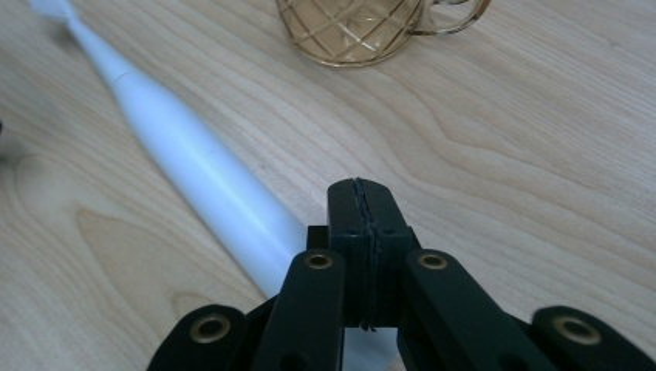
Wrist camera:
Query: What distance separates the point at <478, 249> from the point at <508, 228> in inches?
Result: 0.6
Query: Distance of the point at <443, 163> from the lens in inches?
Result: 5.6
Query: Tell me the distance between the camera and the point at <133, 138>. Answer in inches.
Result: 5.9
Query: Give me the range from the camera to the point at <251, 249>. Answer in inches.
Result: 4.4
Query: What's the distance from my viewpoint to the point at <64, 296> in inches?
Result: 4.8
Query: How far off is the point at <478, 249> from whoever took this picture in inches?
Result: 5.0
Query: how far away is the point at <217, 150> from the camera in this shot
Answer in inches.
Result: 4.9
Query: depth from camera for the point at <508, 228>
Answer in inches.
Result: 5.1
